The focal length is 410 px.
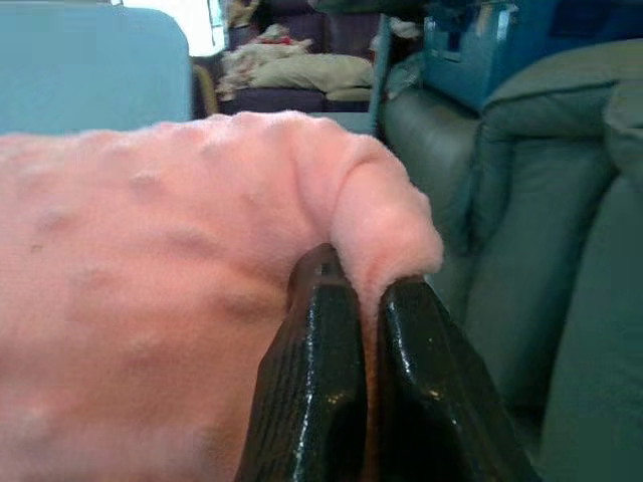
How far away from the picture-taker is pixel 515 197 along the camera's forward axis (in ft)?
1.82

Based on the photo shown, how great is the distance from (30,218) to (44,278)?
0.02 meters

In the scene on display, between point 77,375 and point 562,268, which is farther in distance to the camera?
point 562,268

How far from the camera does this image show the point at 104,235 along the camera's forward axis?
0.333 ft

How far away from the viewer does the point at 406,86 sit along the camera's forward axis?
1218 mm

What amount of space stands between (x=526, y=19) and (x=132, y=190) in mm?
640

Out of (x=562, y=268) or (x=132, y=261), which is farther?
(x=562, y=268)

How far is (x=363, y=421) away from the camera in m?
0.06

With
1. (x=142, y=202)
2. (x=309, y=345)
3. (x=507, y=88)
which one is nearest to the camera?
(x=309, y=345)

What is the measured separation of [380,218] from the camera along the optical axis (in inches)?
3.26

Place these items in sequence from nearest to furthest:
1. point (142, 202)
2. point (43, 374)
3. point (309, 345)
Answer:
point (309, 345), point (43, 374), point (142, 202)

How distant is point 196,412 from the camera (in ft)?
0.27

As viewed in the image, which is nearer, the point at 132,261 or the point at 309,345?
the point at 309,345

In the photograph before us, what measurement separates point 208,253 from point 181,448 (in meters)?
0.04

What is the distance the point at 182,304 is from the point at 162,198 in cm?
3.4

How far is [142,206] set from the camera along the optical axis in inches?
4.24

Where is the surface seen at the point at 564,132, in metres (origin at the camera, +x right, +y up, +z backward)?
(0.258, 0.113, -0.440)

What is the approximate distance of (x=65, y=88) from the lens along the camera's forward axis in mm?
455

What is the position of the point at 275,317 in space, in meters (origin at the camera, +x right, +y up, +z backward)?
(-0.011, -0.019, -0.097)

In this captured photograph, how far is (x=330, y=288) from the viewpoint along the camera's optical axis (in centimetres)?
7.4

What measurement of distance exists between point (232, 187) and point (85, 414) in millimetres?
61

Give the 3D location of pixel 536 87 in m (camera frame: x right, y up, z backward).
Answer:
(0.241, 0.170, -0.465)
